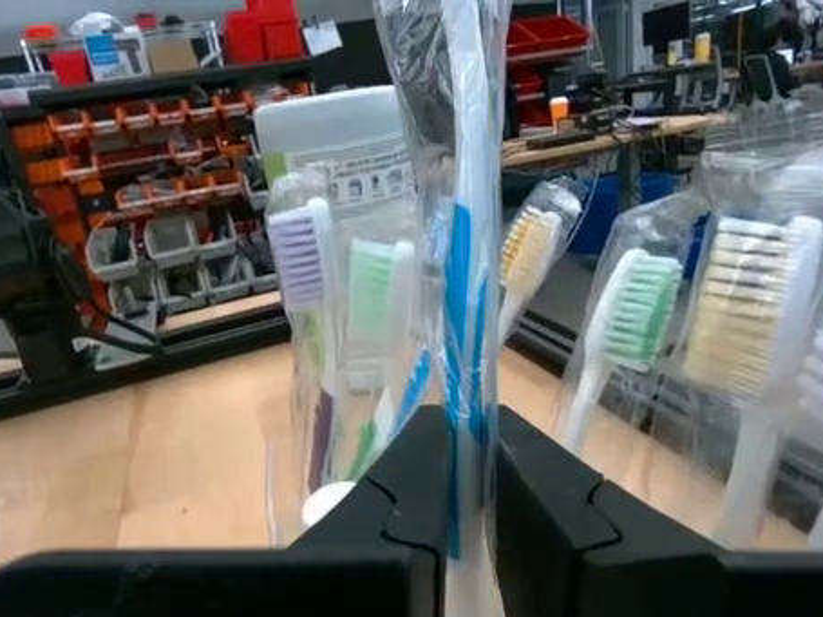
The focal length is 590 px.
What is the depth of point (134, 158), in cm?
200.1
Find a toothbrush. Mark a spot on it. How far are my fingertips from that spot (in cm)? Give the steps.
Where the fingertips would meet: at (460, 428), depth ~ 10.9 cm
Toothbrush: at (628, 324), depth ~ 14.4 cm
Forward = object depth - fingertip depth = 14.4 - 10.9 = 3.5 cm
Right of the fingertips ~ 4.5 cm
Down from the fingertips ~ -1.9 cm
Distance = sqrt(forward**2 + right**2 + down**2) = sqrt(3.5**2 + 4.5**2 + (-1.9)**2) = 6.0 cm
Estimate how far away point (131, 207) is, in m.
1.98
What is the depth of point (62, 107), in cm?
192.0
